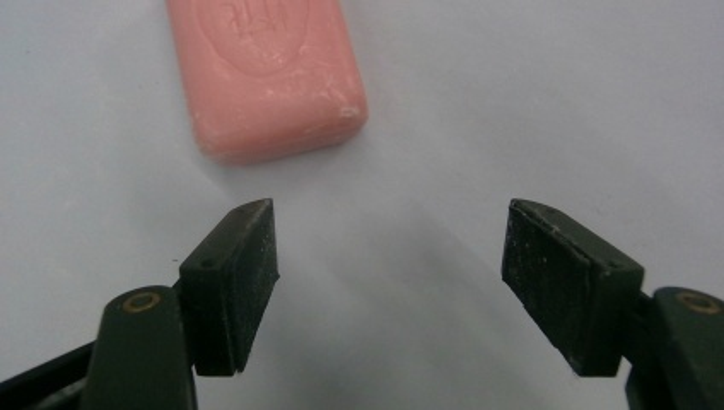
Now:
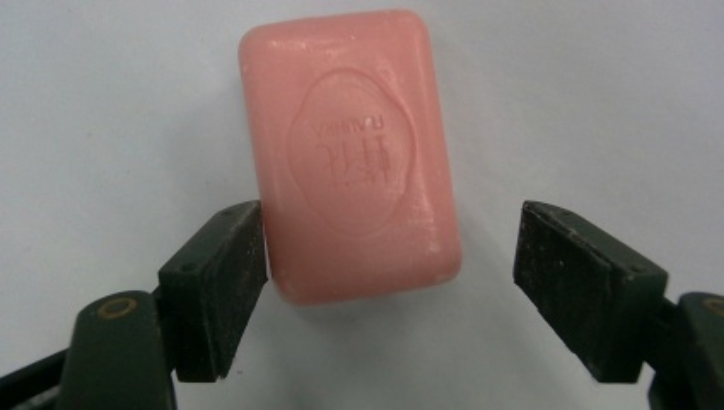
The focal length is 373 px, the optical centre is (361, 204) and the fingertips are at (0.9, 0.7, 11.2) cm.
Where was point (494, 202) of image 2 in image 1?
[406, 84]
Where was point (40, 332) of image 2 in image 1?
out of view
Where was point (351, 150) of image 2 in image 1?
[253, 5]
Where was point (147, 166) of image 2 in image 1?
[83, 75]
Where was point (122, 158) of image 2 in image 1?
[58, 69]
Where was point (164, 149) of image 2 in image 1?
[99, 59]
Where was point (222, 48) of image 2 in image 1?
out of view
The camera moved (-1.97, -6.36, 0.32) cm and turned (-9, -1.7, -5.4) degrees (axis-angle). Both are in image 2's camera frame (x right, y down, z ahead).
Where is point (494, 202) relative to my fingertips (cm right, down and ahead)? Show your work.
Same point in image 1: (406, 84)
Lens distortion: small
Without the rotation = (406, 84) rotated by (9, 1.7, 5.4) degrees = (435, 20)
Disparity in y = 20 − 202 = -182 px
Pixels from centre = 20 − 204 = -184 px
Depth = (focal length × move down − pixels from centre × move ahead) ÷ disparity = (373 × (-6.36) − (-184) × 0.32) ÷ (-182) = (-2372.28 − (-58.88)) ÷ (-182) = -2313.4 ÷ (-182) = 12.7 cm
Right of the camera = (x − centre x) × depth ÷ focal length = (494 − 361) × 12.7 ÷ 373 = 4.5 cm
Down from the camera = (y − centre y) × depth ÷ focal length = (202 − 204) × 12.7 ÷ 373 = -0.1 cm
From the fingertips = (right, down, depth) − fingertips = (4.5, -0.1, 12.7) − (0.9, 0.7, 11.2) = (3.6, -0.8, 1.5) cm
If I closed now, would that point be between the fingertips? no
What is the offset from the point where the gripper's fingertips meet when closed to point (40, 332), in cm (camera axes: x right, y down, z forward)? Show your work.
Same point in image 1: out of view, so can't triangulate
Estimated depth ≈ 12.1 cm
Right of the camera = (x − centre x) × depth ÷ focal length = (40 − 361) × 12.1 ÷ 373 = -10.4 cm
Down from the camera = (y − centre y) × depth ÷ focal length = (332 − 204) × 12.1 ÷ 373 = 4.2 cm
From the fingertips = (right, down, depth) − fingertips = (-10.4, 4.2, 12.1) − (0.9, 0.7, 11.2) = (-11.3, 3.5, 0.9) cm
If I closed now, would that point be between the fingertips? no
